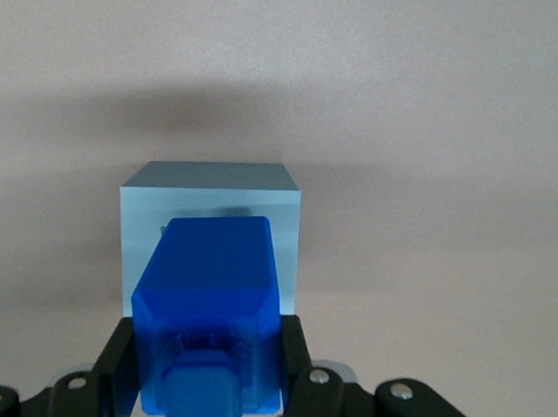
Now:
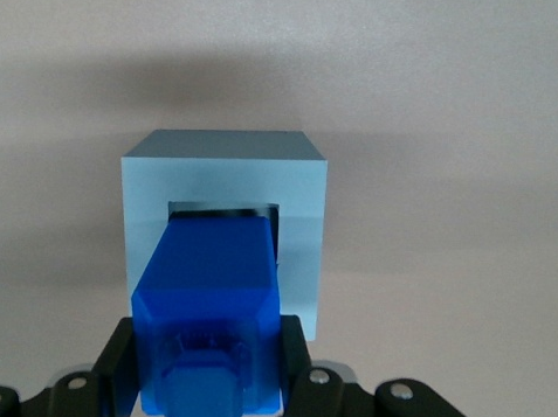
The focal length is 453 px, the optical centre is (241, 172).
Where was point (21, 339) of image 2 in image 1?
[21, 358]
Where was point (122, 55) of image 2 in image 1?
[118, 95]
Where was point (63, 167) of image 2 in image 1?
[64, 196]
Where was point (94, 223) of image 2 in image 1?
[91, 247]
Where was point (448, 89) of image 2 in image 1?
[410, 123]
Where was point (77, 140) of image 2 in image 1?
[77, 171]
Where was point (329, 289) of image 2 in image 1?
[308, 305]
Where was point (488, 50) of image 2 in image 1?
[444, 89]
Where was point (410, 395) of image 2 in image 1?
on the gripper
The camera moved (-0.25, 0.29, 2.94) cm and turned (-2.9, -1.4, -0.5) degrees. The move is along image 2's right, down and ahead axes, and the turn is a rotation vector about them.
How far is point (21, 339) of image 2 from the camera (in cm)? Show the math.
Same point in image 1: (21, 358)
Lens distortion: small
Corrected for the turn = (21, 358) rotated by (2.9, 1.4, 0.5) degrees = (37, 328)
Parallax in x = 37 - 21 = 16 px
Pixels from centre = 37 - 241 = -204 px
Depth = (focal length * move right - pixels from centre * move ahead) / parallax = (453 * (-0.25) - (-204) * 2.94) / 16 = (-113.25 - (-599.76)) / 16 = 486.51 / 16 = 30.4 cm
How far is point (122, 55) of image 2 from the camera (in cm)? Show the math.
Same point in image 1: (118, 95)
Lens distortion: small
Corrected for the turn = (118, 95) rotated by (2.9, 1.4, 0.5) degrees = (129, 71)
Parallax in y = 71 - 55 = 16 px
Pixels from centre = 71 - 172 = -101 px
Depth = (focal length * move down - pixels from centre * move ahead) / parallax = (453 * 0.29 - (-101) * 2.94) / 16 = (131.37 - (-296.94)) / 16 = 428.31 / 16 = 26.8 cm
